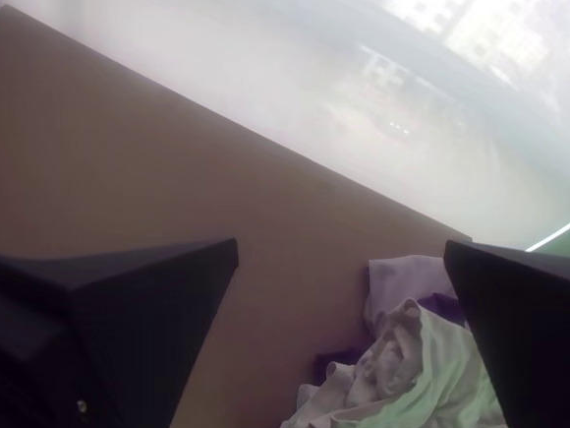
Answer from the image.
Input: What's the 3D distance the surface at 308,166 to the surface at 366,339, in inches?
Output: Straight line: 11.3 in.
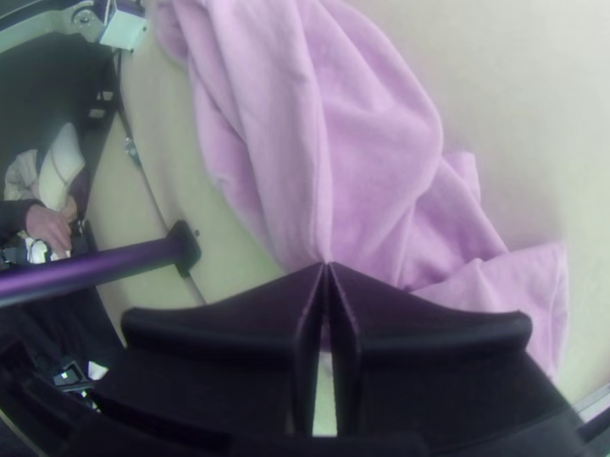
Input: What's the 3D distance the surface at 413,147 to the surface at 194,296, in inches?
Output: Straight line: 10.6 in.
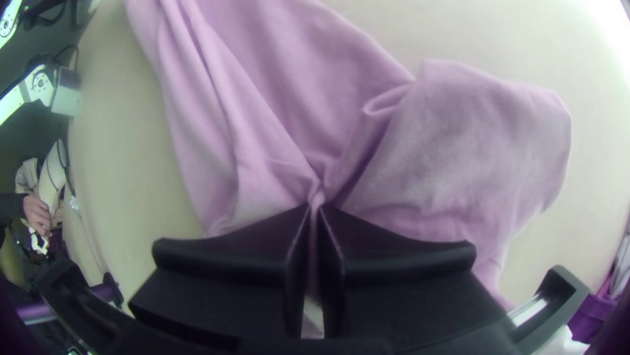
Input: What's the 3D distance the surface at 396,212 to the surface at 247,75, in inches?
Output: Straight line: 4.2 in.
